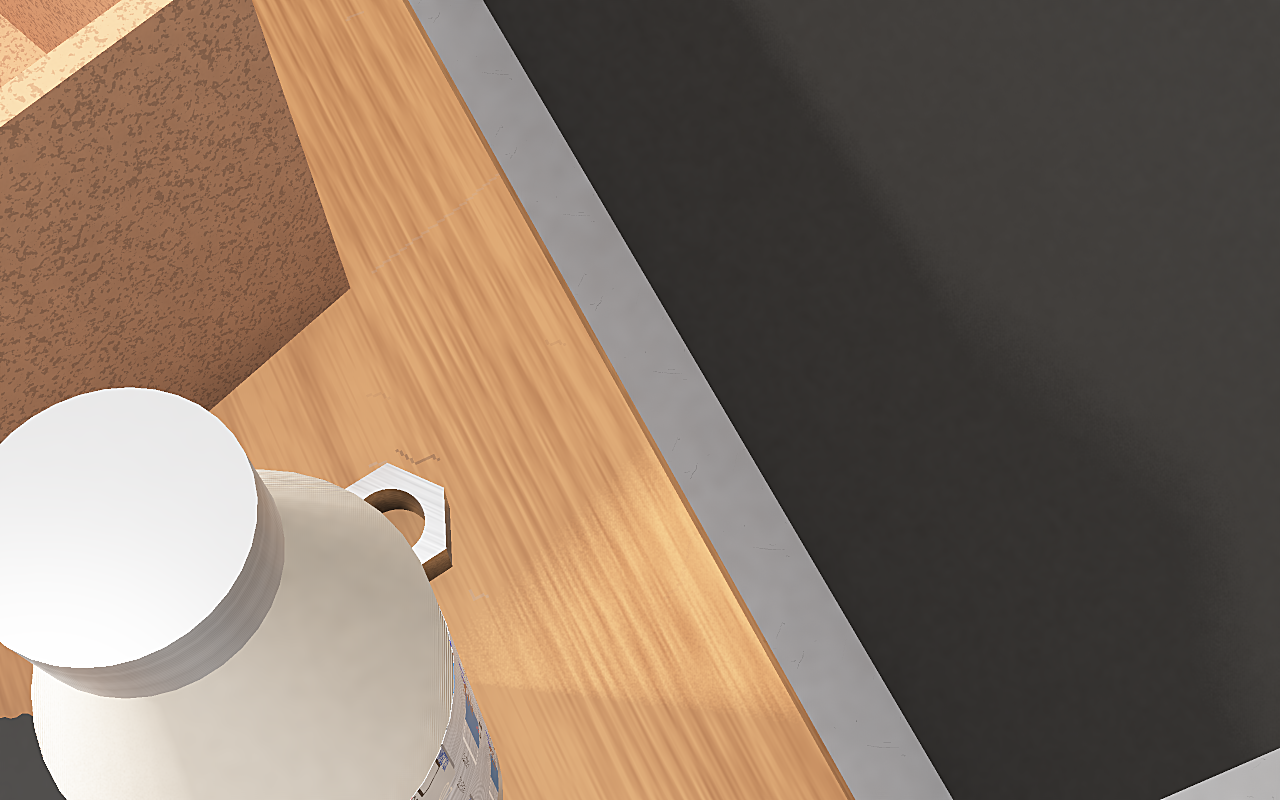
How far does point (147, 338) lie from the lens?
0.298m

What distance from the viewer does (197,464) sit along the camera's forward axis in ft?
0.462

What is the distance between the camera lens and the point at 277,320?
33.5 centimetres

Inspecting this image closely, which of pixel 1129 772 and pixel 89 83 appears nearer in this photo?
pixel 89 83

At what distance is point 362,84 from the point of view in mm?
380

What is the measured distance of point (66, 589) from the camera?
13.5cm

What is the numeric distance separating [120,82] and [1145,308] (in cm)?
36.4

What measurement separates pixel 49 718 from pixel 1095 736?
599 mm

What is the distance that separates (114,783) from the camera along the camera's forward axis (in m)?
0.165

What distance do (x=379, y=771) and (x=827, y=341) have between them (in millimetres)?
627

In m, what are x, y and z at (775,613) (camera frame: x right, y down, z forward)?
(0.097, 0.153, 0.978)

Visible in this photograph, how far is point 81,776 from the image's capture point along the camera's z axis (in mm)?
169

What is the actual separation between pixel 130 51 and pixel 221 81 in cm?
2.5

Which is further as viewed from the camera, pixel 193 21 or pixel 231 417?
pixel 231 417

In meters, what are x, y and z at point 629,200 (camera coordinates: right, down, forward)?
(-0.008, -0.152, 1.044)

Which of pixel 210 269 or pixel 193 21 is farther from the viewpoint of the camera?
pixel 210 269

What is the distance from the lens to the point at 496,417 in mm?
338
